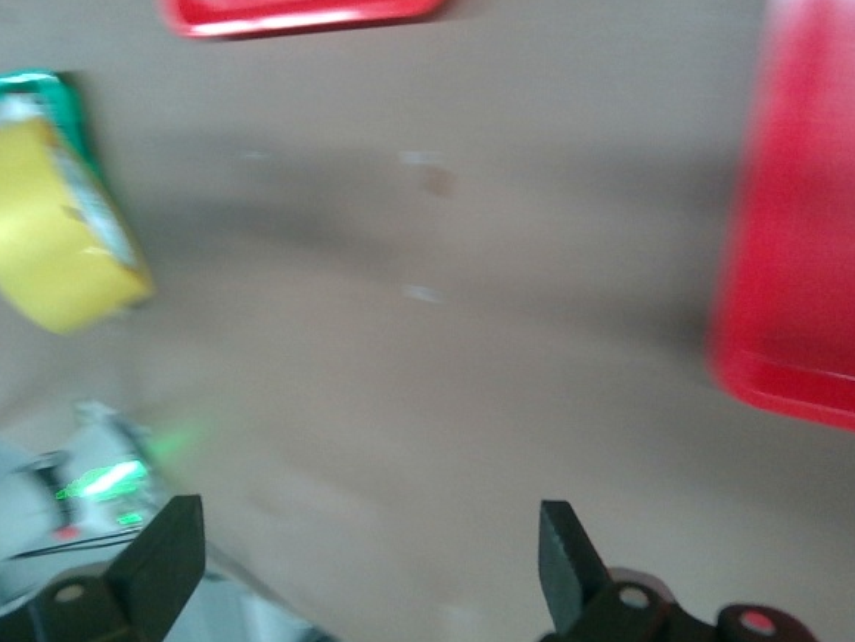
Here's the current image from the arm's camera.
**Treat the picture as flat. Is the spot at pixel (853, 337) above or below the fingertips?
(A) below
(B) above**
B

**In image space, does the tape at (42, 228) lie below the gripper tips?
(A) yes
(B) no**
B

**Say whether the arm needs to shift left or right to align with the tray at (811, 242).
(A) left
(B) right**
B

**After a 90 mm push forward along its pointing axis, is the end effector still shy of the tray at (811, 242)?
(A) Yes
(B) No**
A

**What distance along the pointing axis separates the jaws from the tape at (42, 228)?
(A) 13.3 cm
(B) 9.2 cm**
A

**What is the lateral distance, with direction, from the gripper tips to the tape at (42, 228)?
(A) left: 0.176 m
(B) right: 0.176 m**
A

